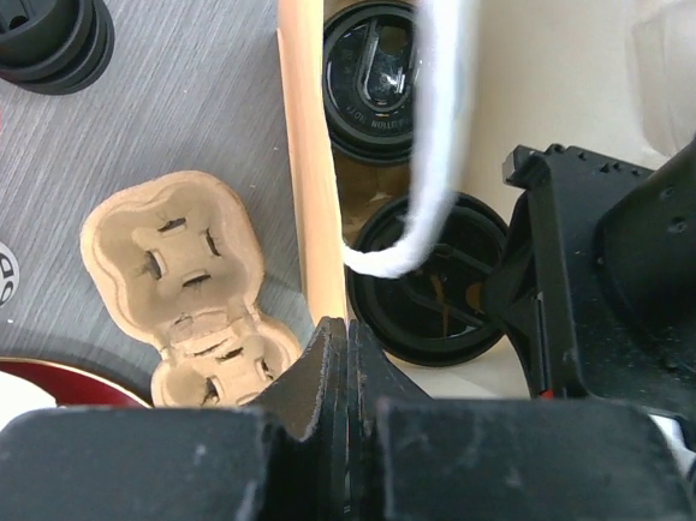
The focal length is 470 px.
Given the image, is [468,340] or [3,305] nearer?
[468,340]

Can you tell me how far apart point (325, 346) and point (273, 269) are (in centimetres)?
28.0

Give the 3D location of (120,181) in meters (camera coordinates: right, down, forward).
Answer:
(-0.172, -0.060, 0.359)

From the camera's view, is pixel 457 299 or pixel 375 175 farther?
pixel 375 175

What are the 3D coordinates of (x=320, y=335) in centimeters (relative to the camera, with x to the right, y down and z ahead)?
(-0.7, 2.0, 12.5)

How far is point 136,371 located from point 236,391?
84 millimetres

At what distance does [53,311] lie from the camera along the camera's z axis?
36.2 centimetres

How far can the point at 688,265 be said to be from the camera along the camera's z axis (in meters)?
0.097

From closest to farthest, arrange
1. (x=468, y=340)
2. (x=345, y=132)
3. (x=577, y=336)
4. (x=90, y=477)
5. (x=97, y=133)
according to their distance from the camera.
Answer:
(x=90, y=477)
(x=577, y=336)
(x=468, y=340)
(x=345, y=132)
(x=97, y=133)

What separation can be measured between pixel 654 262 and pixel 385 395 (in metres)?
0.070

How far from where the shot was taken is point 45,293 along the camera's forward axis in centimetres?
35.9

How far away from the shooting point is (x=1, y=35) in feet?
0.946

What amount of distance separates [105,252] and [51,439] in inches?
12.04

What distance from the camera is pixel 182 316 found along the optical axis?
32.1cm

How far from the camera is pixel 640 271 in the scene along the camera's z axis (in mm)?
108

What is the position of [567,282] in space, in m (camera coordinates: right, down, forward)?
(0.054, 0.005, 0.115)

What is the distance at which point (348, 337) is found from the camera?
12.3cm

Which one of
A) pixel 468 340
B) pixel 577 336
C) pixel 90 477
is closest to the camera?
pixel 90 477

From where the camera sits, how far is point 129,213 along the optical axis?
0.309 m

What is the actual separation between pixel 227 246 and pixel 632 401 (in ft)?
0.878

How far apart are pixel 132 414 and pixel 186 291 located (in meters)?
0.334

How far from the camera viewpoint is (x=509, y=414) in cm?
3.4

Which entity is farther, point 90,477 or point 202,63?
point 202,63
